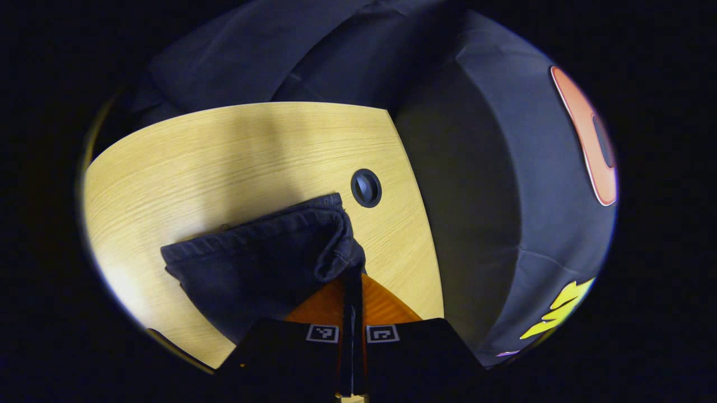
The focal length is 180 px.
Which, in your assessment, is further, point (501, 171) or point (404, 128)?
point (404, 128)

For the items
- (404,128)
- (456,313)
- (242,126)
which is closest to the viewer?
(242,126)

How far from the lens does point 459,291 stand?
1.015 feet

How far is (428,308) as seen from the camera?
0.312 m

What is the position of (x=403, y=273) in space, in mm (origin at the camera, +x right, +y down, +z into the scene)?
(74, 130, 261)

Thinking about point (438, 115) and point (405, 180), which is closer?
point (438, 115)

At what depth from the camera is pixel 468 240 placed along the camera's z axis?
0.261 m

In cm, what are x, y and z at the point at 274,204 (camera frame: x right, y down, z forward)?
(-7.7, 0.1, 15.2)

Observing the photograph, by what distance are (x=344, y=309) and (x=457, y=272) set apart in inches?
12.56

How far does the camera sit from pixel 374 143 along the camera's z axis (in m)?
0.268

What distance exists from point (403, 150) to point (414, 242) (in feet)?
0.645

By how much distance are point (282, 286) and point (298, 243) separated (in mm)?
47

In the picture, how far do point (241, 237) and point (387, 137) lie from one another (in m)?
0.286

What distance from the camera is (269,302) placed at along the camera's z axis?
11.5 centimetres

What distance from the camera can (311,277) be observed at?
5.70 inches

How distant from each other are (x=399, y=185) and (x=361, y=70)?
0.912ft

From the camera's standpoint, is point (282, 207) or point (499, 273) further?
point (499, 273)

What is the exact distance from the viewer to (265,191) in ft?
0.485

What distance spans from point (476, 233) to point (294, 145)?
0.990 feet

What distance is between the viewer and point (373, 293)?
0.104m

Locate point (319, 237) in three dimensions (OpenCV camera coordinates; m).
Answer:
(-0.036, 0.036, 0.162)

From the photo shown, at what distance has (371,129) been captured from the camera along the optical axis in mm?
269

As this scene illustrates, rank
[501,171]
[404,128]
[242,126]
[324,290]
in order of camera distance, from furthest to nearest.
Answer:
[404,128] → [501,171] → [242,126] → [324,290]
